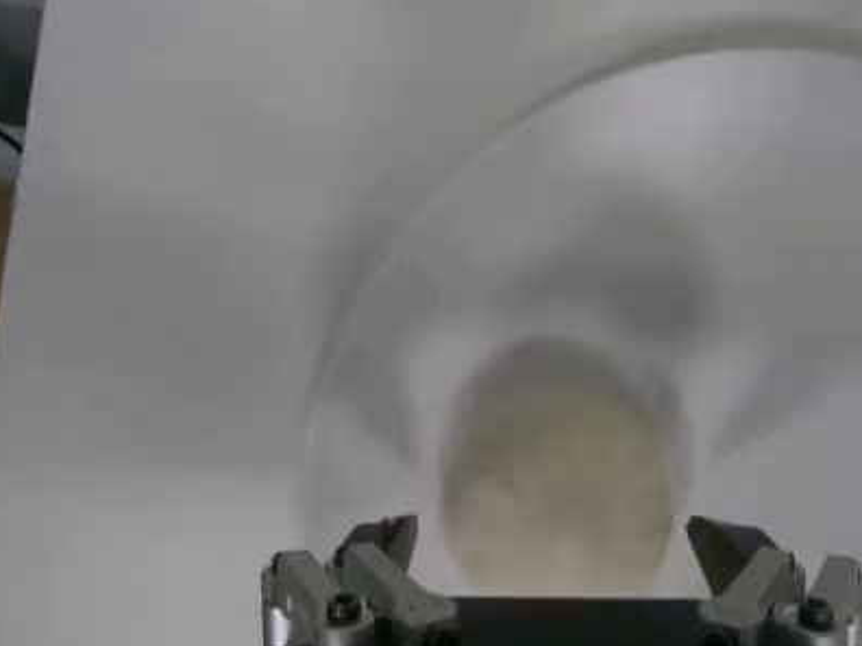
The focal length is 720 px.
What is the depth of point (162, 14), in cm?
25.5
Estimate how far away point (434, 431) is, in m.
0.254
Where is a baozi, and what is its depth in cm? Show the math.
Position in the image: (558, 470)
Endpoints: (445, 489), (669, 489)
Apparent size = 669 - 445 = 224 px
Real size: about 8.1 cm
Distance = focal length * real size / apparent size = 720 * 8.1 / 224 = 26.0 cm
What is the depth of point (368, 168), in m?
0.259
